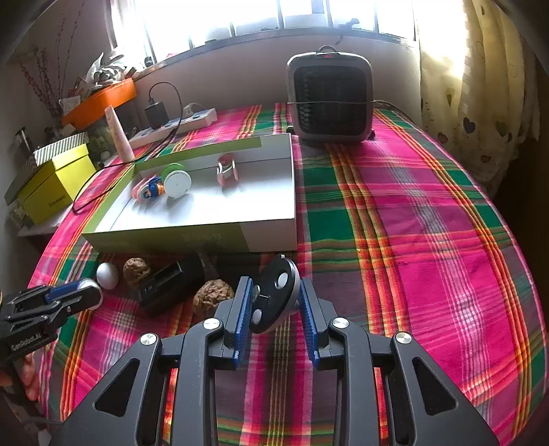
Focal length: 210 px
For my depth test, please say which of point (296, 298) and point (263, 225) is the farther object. point (263, 225)
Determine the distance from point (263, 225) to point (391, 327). 11.1 cm
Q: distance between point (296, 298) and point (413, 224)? 13.8 cm
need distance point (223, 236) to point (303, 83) 21.9 cm
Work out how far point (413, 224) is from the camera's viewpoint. 16.2 cm
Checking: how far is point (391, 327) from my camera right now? 11.1 cm
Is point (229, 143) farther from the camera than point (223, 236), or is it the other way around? point (229, 143)
